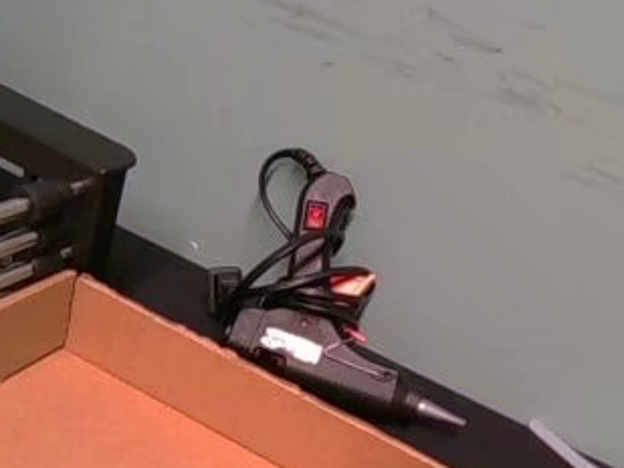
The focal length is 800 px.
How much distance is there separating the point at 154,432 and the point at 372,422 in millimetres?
107

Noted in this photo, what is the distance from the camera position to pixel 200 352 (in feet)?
1.139

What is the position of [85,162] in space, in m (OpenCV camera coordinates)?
(-0.094, -0.030, 0.360)

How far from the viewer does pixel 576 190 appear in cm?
37.0

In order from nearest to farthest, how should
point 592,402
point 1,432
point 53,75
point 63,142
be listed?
point 1,432 → point 63,142 → point 592,402 → point 53,75

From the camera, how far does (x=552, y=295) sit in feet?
1.279

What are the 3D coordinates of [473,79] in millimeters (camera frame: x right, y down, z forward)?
(77, -74, 379)

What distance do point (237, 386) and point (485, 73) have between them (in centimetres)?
18.4

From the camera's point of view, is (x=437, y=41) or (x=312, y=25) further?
(x=312, y=25)

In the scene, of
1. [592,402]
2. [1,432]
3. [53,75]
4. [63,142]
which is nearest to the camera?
[1,432]

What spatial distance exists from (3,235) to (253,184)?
15.0 cm

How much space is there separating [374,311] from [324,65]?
0.134 m

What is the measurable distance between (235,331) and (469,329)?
123 millimetres

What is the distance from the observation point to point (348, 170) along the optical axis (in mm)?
423

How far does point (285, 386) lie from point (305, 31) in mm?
184

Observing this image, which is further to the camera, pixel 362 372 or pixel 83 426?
pixel 362 372

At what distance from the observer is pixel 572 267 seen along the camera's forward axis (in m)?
0.381

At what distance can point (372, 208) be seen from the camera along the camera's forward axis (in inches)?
16.67

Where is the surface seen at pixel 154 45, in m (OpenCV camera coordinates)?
(-0.083, -0.101, 0.458)

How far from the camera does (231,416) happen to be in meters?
0.349

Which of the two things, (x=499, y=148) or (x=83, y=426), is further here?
(x=499, y=148)

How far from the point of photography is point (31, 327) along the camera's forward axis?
352 mm

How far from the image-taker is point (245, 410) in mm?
345
